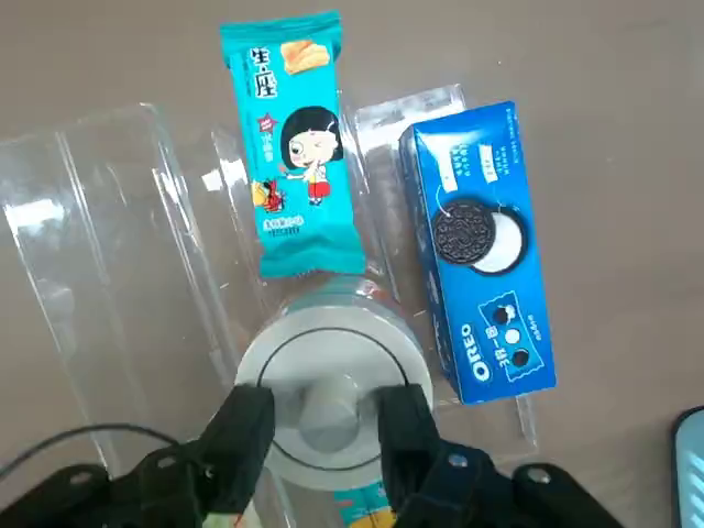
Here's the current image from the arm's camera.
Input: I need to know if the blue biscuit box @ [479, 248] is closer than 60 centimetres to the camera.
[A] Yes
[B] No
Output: [A]
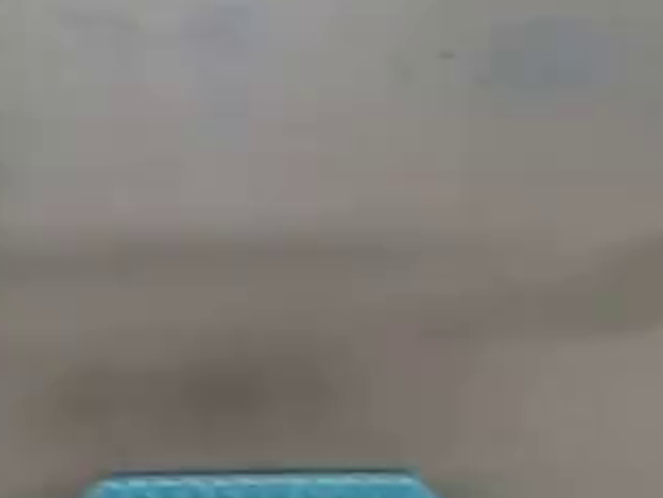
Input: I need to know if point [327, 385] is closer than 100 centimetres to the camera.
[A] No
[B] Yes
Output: [B]
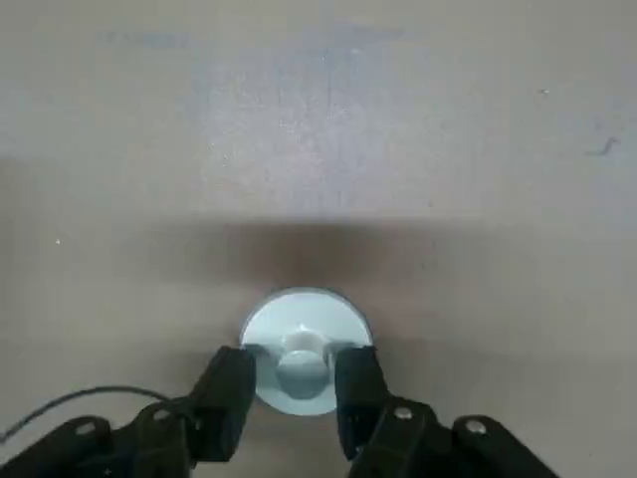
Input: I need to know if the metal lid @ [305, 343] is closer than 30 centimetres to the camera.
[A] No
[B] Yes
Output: [B]
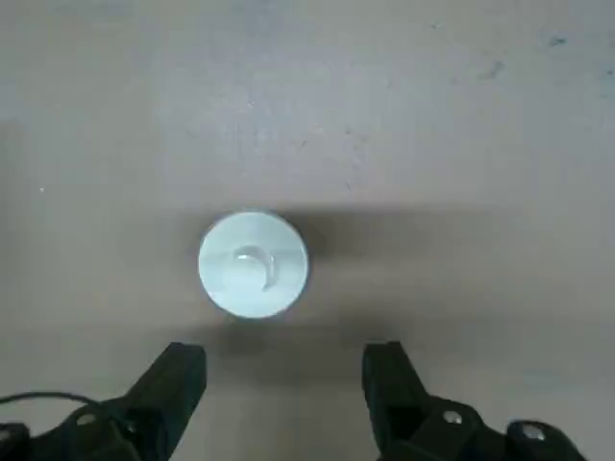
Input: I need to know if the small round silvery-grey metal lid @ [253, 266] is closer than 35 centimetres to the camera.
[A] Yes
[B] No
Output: [A]
